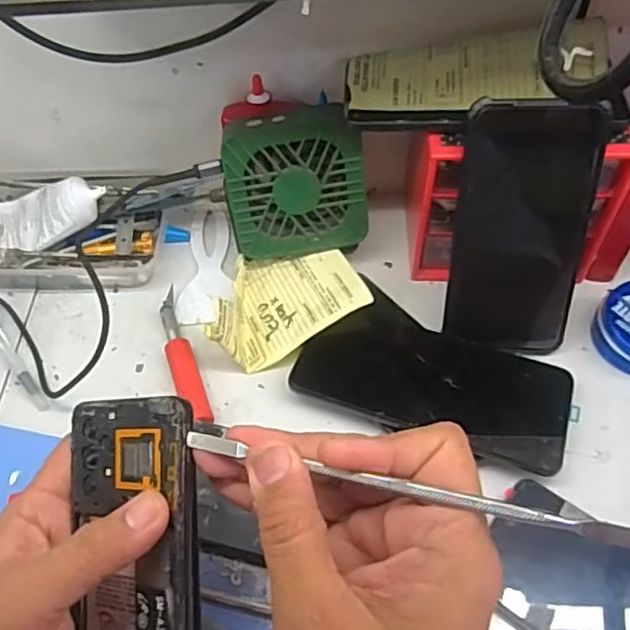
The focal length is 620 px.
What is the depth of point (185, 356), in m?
0.433
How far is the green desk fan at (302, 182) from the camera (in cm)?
45.3
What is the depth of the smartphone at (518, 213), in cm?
38.4
